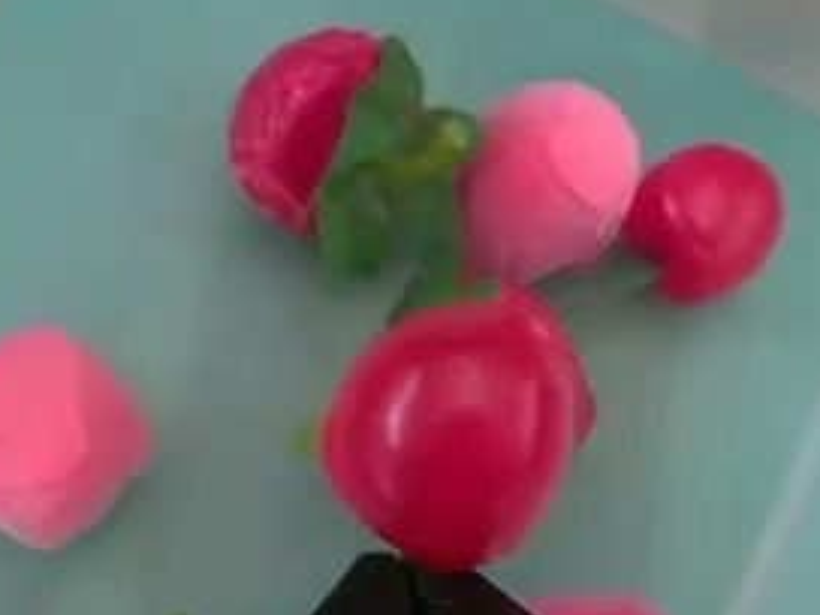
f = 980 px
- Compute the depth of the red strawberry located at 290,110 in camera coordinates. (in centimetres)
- About 14.8 centimetres.
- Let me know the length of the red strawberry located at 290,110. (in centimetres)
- About 2.9 centimetres.
